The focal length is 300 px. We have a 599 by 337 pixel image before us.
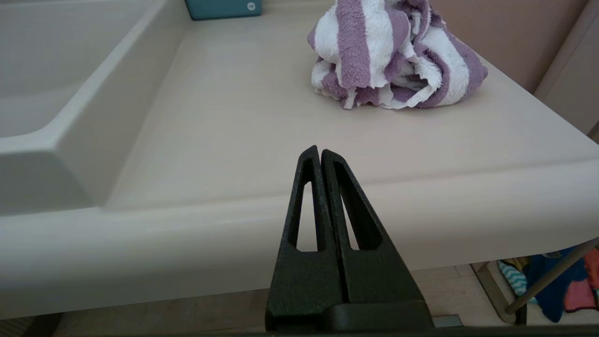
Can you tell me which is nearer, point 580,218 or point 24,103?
point 580,218

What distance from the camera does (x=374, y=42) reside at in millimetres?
230

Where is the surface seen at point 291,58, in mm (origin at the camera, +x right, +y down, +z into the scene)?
(-11, -126, 339)

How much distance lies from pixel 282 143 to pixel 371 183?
78 millimetres

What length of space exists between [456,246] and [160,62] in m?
0.33

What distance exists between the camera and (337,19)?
0.23 m

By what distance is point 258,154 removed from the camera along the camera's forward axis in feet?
0.76

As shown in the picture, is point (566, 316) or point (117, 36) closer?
point (117, 36)

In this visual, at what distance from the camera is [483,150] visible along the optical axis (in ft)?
0.73

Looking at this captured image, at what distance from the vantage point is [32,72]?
41.8cm

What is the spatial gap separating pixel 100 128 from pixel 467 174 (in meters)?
0.26

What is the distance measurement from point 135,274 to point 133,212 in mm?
39

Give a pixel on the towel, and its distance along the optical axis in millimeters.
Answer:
[388,56], 237 millimeters

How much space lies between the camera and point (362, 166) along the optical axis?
0.714 ft

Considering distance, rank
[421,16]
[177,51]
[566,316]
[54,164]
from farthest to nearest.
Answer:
[566,316], [177,51], [421,16], [54,164]

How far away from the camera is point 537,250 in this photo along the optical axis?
218mm

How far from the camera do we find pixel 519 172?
20.5 centimetres

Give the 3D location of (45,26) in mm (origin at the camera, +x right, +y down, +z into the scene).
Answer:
(-339, -190, 392)
